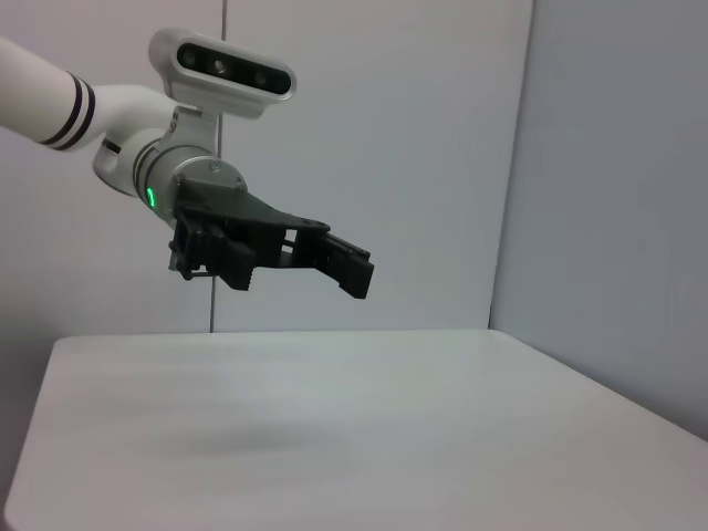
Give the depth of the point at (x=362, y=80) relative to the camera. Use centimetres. Maybe 81.8 centimetres.
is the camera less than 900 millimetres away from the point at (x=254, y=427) yes
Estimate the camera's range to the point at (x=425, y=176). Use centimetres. Roughly 87.8 centimetres from the viewpoint.
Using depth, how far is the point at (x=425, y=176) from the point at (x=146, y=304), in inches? About 15.1 inches.
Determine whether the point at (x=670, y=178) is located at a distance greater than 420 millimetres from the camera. yes
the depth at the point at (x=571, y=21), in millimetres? Depth: 809 millimetres.
